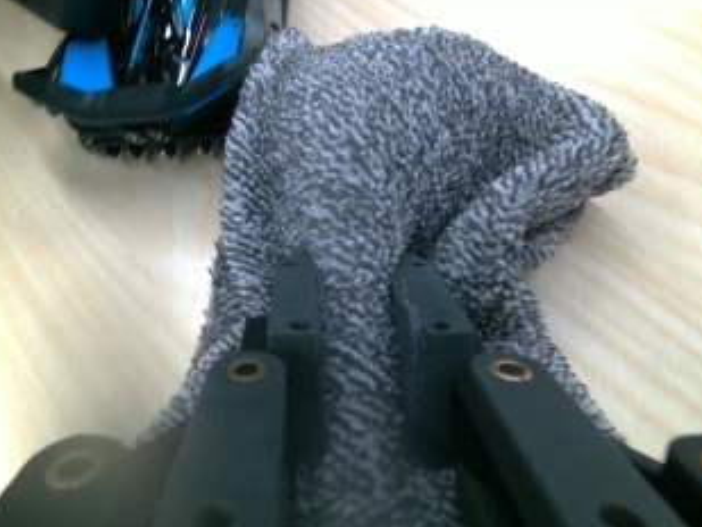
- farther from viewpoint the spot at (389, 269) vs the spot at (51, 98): The spot at (51, 98)
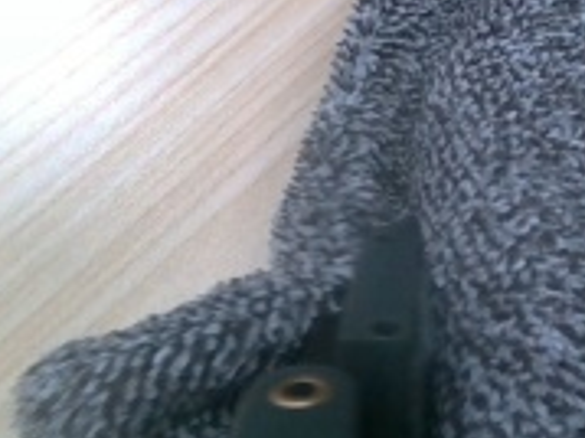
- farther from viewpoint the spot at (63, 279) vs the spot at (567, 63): The spot at (63, 279)
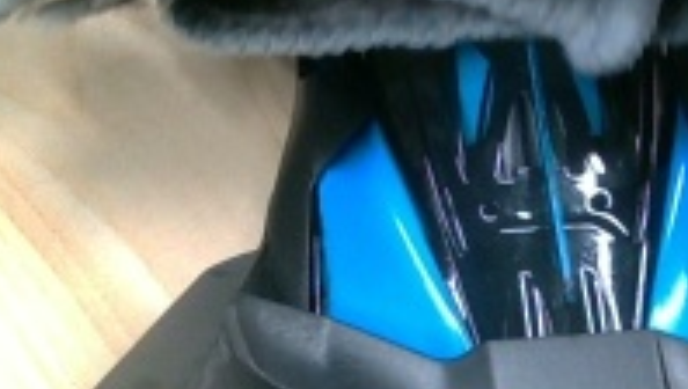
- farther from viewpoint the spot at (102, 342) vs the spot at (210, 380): The spot at (102, 342)
